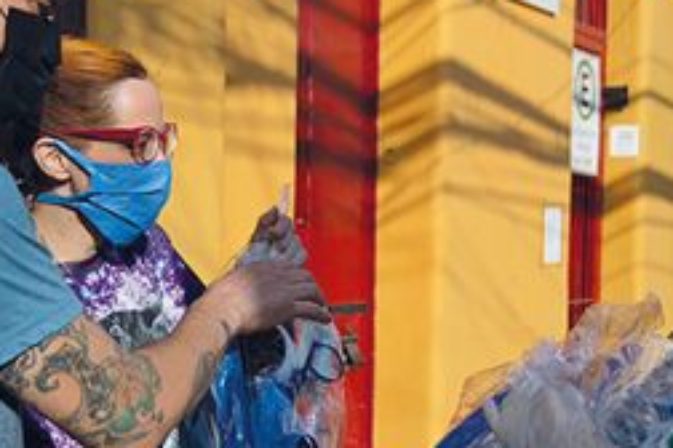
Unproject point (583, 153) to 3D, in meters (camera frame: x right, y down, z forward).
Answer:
(1.68, -0.48, 8.72)

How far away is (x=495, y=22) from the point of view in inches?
281

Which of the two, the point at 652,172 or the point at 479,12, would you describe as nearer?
the point at 479,12

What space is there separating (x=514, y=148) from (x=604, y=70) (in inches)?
98.5

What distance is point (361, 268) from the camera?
6.59 meters

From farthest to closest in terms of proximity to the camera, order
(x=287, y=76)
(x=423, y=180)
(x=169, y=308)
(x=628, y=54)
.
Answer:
(x=628, y=54), (x=423, y=180), (x=287, y=76), (x=169, y=308)

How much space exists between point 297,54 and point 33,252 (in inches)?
177

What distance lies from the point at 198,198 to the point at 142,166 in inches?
89.8

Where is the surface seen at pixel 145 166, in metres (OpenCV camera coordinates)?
(-0.35, -0.11, 2.28)

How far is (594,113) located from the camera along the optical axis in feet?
28.9

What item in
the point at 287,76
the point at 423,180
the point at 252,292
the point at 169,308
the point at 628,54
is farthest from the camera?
the point at 628,54

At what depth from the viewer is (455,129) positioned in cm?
668

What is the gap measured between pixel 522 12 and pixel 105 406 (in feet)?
20.7

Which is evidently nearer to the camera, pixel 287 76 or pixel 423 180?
pixel 287 76

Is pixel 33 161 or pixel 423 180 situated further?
pixel 423 180

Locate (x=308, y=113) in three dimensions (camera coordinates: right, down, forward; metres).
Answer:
(-0.14, -0.53, 6.04)

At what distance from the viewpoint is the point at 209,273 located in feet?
15.0

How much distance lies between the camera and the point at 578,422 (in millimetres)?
1787

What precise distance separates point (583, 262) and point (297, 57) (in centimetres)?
436

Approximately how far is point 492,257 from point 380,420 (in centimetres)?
119

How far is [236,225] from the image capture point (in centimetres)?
497

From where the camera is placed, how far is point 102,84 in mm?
2276

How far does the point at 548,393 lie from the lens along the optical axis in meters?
1.84
